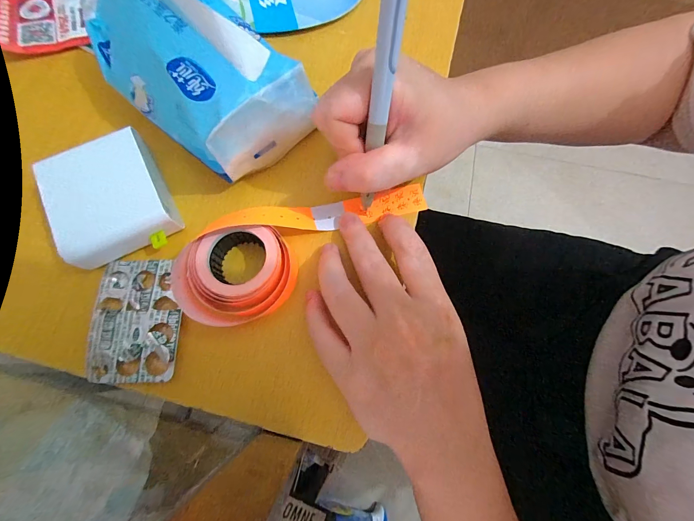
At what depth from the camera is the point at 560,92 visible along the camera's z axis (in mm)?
225

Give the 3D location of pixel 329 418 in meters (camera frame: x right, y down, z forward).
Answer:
(-0.011, 0.096, 0.189)

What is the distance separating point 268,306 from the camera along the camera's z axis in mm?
192

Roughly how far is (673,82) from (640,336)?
19.6 centimetres

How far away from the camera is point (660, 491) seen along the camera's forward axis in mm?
190

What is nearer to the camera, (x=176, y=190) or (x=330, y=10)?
(x=176, y=190)

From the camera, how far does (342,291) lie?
176 millimetres

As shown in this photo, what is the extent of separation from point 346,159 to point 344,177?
11mm

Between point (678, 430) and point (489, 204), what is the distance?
3.092 feet

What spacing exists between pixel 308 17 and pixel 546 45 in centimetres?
99.2

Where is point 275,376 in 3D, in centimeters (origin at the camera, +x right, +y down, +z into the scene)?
(-4.6, 7.5, 20.0)

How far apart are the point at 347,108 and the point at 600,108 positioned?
0.212 m

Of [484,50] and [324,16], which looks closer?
[324,16]

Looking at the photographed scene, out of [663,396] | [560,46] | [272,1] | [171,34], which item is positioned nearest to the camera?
[171,34]

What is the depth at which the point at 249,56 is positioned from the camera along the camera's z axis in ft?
0.576

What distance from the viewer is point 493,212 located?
41.47 inches

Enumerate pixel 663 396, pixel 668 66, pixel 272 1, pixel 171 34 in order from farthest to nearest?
1. pixel 272 1
2. pixel 668 66
3. pixel 663 396
4. pixel 171 34

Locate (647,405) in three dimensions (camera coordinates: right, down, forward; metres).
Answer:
(0.201, 0.097, 0.209)

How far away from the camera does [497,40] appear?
0.943m

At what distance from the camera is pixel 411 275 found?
18.4 centimetres

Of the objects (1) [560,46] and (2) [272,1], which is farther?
(1) [560,46]

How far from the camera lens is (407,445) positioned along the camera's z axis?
0.184 m

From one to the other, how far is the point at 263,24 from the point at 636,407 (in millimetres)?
417
